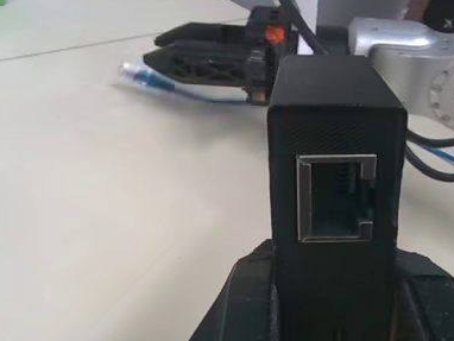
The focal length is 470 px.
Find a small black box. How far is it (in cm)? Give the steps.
Position in the image: (338, 122)
Endpoints: (272, 229), (396, 229)
Span in pixels = 396 − 272 = 124 px
True span ≈ 2.1 cm
Distance from the camera = focal length × true span ÷ span in pixels = 470 × 2.1 ÷ 124 = 8.0 cm
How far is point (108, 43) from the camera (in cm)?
38.1
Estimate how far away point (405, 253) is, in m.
0.09
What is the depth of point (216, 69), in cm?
31.2
